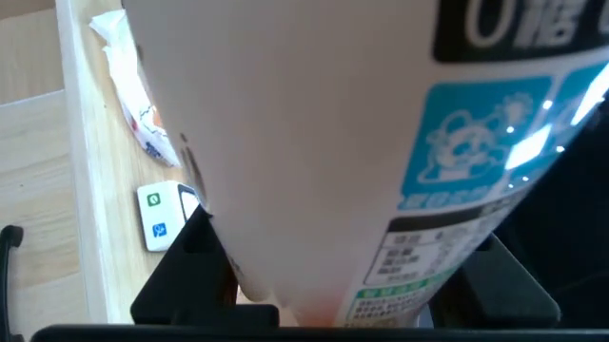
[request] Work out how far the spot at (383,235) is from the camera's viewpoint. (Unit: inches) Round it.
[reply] roughly 2 in
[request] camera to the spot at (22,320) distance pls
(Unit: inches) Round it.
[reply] roughly 12 in
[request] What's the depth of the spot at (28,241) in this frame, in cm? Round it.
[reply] roughly 33 cm
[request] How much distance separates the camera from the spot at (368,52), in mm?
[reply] roughly 35 mm
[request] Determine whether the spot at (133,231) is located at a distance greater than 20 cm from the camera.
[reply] yes
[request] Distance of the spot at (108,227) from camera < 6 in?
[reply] no
